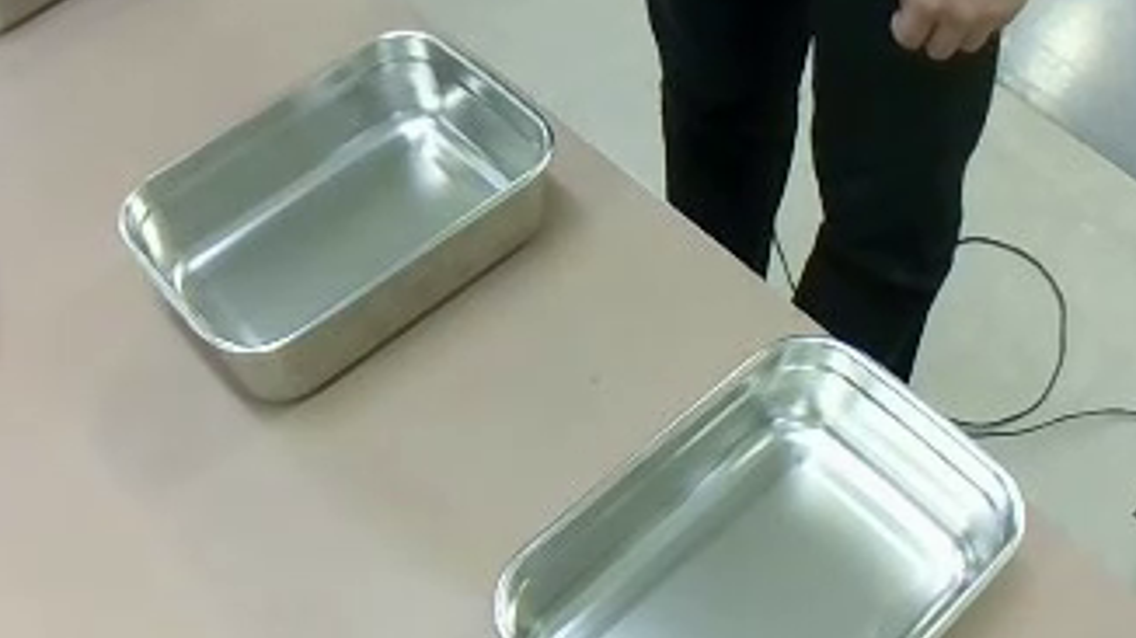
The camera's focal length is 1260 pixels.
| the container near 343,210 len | 0.190 m. |
